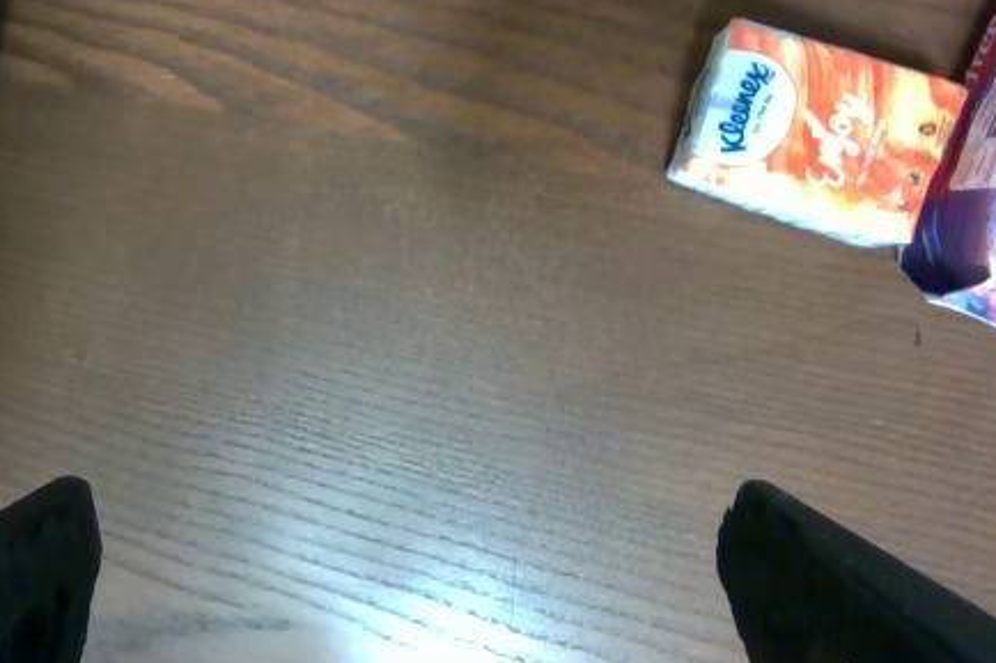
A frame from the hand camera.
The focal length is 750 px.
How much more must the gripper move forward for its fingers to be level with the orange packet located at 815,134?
around 6.0 inches
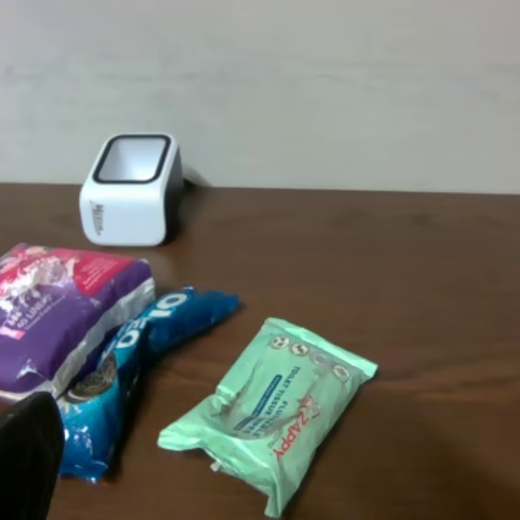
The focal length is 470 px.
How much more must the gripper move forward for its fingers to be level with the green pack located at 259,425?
around 4.9 inches
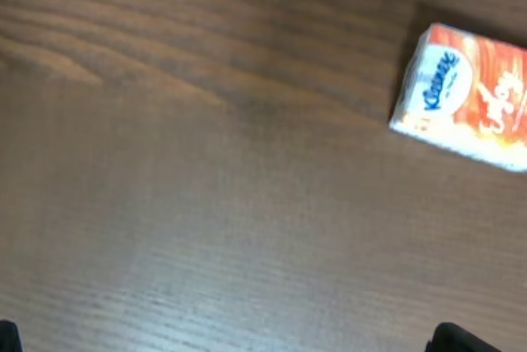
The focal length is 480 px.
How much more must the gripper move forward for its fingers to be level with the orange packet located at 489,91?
around 6.1 inches
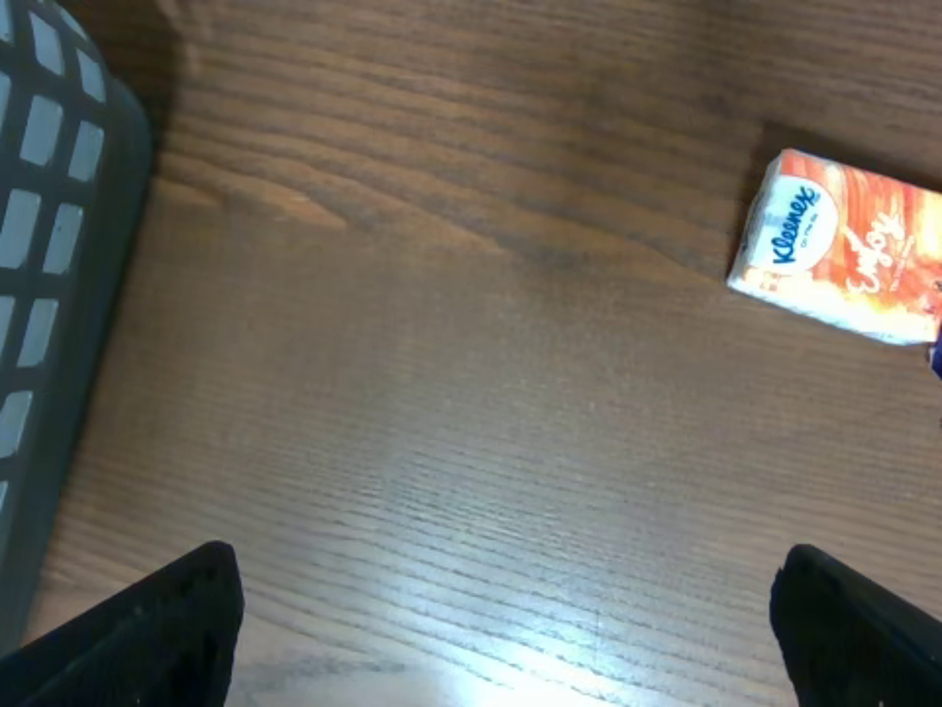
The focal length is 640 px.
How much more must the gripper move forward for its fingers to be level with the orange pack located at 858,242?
around 6.0 inches
